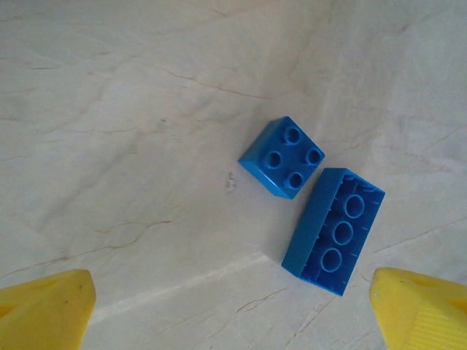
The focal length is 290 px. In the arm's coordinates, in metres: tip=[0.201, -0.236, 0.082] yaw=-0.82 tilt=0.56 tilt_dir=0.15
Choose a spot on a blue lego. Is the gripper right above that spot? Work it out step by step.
Blue lego: at (344, 203)
Going straight down, the gripper lands at: (190, 242)
Error right in the image ≈ 0.079 m
Error up in the image ≈ 0.020 m
Image right, in the arm's axes = (cos(yaw), sin(yaw)) = (cos(-0.82), sin(-0.82)) = (0.682, -0.731)
Image up, in the arm's axes = (-sin(yaw), cos(yaw)) = (0.731, 0.682)
Move = error right × image right + error up × image up = 0.079 × (0.682, -0.731) + 0.020 × (0.731, 0.682) = (0.068, -0.044) m
Target = tip + move = (0.201, -0.236) + (0.068, -0.044) = (0.269, -0.280) m
Length of the move = √(0.068² + (-0.044)²) = 0.081 m
Lined up (within 0.02 m)? 0.081 ≥ 0.02, so no
